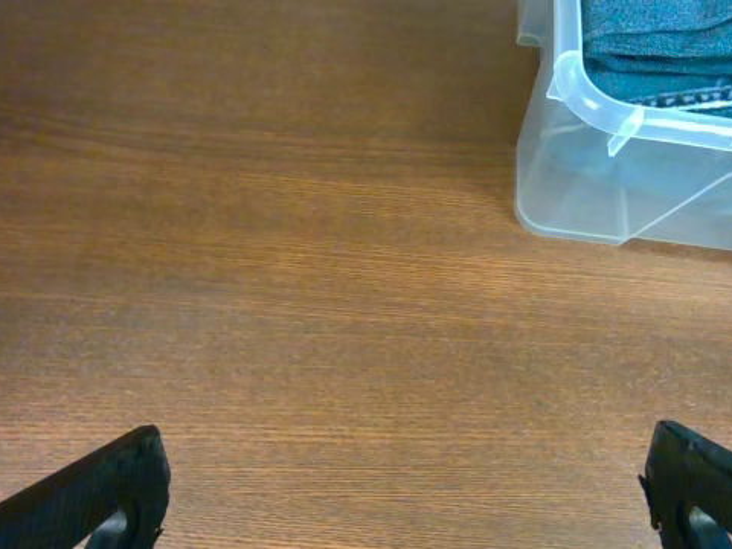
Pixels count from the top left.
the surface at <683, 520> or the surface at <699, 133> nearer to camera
surface at <683, 520>
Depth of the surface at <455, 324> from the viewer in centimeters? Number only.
29.7
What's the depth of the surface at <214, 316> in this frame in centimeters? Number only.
29.9
